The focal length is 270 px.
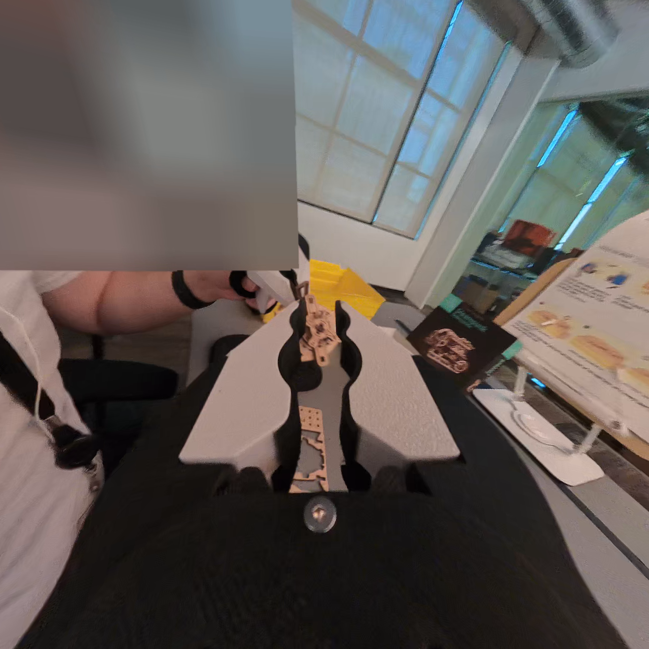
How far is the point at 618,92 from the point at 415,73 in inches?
67.06

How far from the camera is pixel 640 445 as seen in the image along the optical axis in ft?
1.281

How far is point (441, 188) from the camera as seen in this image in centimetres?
336.2

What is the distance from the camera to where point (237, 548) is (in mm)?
46

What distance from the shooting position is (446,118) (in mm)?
3017

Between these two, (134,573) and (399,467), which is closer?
(134,573)

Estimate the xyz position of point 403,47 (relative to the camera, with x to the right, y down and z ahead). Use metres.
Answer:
(0.738, -2.591, 2.546)

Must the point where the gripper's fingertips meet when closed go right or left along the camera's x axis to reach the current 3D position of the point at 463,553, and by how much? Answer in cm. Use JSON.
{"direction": "right", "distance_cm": 2.5}

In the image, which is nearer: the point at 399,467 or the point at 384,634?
the point at 384,634

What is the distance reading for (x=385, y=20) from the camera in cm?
239.9

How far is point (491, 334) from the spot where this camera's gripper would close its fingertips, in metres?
0.517

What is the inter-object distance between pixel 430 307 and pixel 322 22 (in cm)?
320.2

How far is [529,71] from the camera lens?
9.194 ft

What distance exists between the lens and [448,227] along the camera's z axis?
3506 millimetres

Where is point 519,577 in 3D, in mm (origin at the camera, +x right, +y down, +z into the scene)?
(31, 40, 43)

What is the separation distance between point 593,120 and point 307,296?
5.609m

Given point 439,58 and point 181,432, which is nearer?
point 181,432

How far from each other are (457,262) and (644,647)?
3825mm

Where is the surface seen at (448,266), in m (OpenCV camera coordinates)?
(1.674, -0.783, 3.680)

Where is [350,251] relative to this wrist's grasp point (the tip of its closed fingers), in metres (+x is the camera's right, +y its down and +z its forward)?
(0.319, -0.888, 3.233)

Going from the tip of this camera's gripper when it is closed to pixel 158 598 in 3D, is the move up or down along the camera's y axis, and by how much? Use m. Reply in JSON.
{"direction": "down", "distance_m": 0.054}

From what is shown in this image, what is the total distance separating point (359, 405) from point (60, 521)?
337mm

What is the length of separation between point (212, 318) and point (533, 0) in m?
3.425

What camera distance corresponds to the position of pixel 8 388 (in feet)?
0.742

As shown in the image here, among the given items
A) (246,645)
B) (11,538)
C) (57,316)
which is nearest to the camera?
(246,645)

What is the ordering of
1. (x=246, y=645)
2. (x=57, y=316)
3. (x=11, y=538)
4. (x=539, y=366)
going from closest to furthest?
(x=246, y=645)
(x=11, y=538)
(x=57, y=316)
(x=539, y=366)

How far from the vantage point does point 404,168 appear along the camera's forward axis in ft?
10.342
